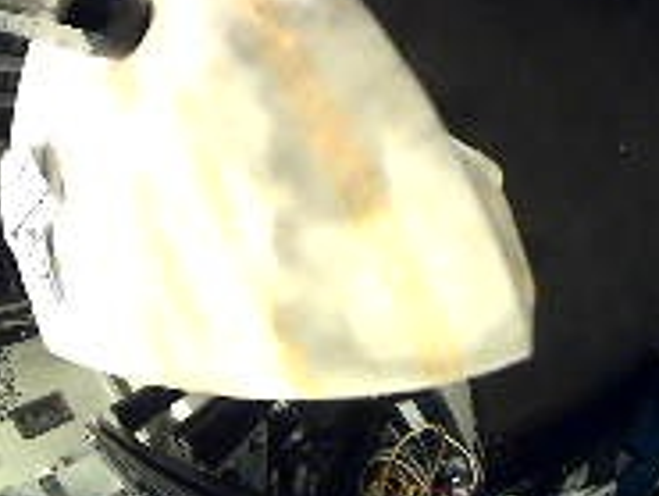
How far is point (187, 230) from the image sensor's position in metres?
0.138

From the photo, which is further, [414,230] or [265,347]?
[265,347]

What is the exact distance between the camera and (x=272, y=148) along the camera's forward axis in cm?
10.4

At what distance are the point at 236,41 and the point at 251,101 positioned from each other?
33 mm

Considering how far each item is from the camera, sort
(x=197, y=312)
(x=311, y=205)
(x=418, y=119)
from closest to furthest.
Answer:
(x=418, y=119), (x=311, y=205), (x=197, y=312)

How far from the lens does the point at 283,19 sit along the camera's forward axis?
0.085 m

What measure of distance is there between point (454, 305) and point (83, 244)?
32.6cm

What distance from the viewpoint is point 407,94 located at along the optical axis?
7.8 cm

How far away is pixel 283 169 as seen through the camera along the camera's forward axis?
104 millimetres

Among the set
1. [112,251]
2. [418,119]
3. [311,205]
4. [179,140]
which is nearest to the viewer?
[418,119]

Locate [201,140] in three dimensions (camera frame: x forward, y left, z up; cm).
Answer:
(11.9, 6.5, 5.1)

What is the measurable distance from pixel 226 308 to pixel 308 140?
0.098 metres

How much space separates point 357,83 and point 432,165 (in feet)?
0.129

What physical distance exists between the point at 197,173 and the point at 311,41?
0.086 meters

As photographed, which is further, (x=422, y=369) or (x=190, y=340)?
(x=190, y=340)

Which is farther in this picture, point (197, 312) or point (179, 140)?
point (197, 312)

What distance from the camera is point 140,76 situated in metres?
0.129

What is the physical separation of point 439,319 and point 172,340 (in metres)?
0.177

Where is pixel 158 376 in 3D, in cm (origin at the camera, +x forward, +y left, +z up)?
(21.0, 14.8, -12.3)

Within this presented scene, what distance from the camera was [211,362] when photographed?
162 mm

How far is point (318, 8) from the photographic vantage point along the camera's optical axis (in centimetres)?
7.9

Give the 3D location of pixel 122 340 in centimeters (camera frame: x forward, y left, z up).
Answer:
(22.7, 20.2, -10.5)

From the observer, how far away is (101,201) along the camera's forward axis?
181mm
